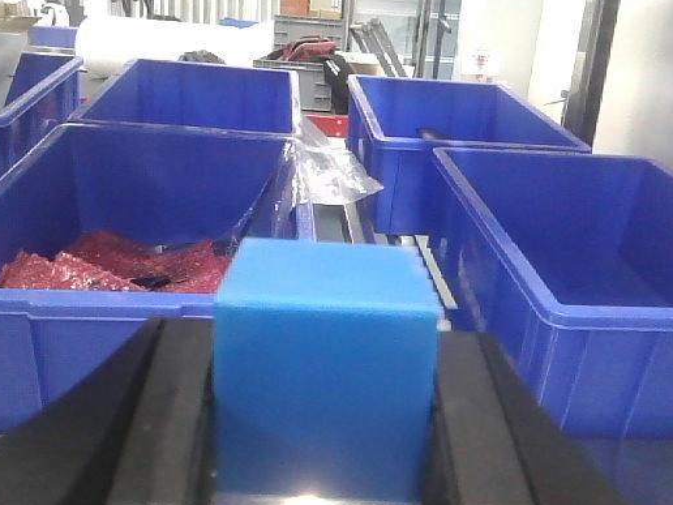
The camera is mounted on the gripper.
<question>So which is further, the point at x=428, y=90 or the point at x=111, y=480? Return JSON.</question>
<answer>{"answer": "point at x=428, y=90"}</answer>
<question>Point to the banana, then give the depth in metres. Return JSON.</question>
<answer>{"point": null, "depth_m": null}</answer>
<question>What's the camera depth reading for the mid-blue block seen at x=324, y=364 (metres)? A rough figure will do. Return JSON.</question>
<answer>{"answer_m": 0.10}</answer>
